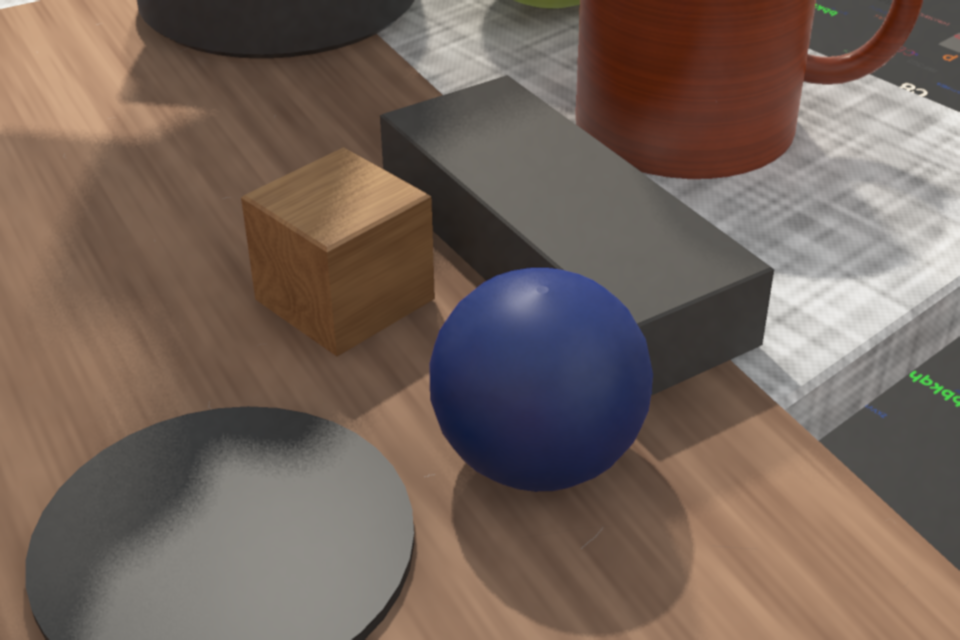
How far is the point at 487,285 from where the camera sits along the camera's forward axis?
334 millimetres

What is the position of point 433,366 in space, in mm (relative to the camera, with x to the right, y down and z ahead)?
(-12, 12, 334)

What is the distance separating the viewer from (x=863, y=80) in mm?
525

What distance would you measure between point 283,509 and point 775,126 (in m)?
0.230

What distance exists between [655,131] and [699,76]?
1.03 inches

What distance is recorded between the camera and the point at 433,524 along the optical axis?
1.121ft

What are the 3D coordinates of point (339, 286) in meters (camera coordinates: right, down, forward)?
(-0.040, -0.009, 0.380)

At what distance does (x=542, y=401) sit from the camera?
31.4cm

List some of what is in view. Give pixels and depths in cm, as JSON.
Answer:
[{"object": "block", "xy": [578, 220], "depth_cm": 39.7}, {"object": "cube", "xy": [340, 249], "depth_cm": 37.3}]

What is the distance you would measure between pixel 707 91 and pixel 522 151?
0.228 feet

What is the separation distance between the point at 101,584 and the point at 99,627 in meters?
0.013

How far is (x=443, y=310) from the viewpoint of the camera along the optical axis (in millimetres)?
411

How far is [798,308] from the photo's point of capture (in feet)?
1.350

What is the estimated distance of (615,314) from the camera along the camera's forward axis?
1.073 feet

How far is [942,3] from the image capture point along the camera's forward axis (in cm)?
245.1

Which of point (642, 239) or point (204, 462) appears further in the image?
point (642, 239)

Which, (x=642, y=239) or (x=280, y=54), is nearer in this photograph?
(x=642, y=239)

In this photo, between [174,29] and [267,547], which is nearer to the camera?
[267,547]
